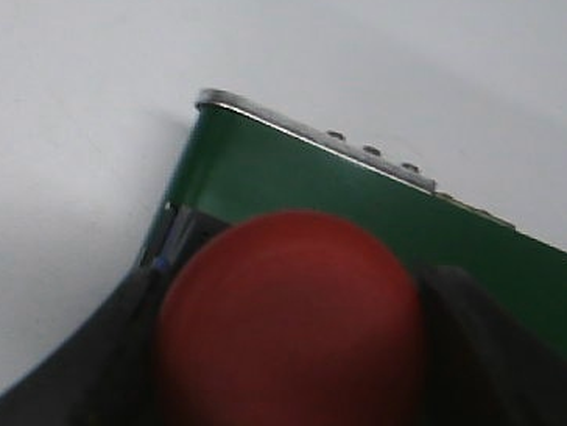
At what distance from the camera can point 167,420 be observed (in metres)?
0.106

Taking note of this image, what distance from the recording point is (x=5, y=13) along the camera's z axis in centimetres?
28.3

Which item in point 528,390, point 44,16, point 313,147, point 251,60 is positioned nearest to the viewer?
point 528,390

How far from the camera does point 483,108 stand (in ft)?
1.097

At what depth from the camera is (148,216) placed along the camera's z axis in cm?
29.2

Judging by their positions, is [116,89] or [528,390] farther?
[116,89]

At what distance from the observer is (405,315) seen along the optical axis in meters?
0.109

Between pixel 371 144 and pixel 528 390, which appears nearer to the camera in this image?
pixel 528 390

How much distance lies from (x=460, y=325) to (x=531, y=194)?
25.3cm

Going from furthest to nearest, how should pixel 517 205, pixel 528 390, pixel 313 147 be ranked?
1. pixel 517 205
2. pixel 313 147
3. pixel 528 390

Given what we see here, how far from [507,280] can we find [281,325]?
0.165 m

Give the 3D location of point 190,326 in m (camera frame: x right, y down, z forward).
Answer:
(-0.012, 0.015, 0.105)

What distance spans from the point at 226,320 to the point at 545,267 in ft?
0.588

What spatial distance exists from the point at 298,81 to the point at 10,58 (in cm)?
11.2

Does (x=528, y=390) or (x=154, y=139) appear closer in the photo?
(x=528, y=390)

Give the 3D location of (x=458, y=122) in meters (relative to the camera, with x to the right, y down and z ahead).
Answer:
(0.076, -0.039, 0.331)

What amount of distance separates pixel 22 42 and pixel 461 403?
238mm

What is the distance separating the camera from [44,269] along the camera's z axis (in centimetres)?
28.1

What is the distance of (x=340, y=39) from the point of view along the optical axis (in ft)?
1.046

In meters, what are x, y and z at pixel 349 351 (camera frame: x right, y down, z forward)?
(0.009, 0.019, 0.106)

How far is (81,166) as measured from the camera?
0.286 metres

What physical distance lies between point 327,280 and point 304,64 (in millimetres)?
219

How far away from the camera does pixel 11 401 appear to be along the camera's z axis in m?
0.083
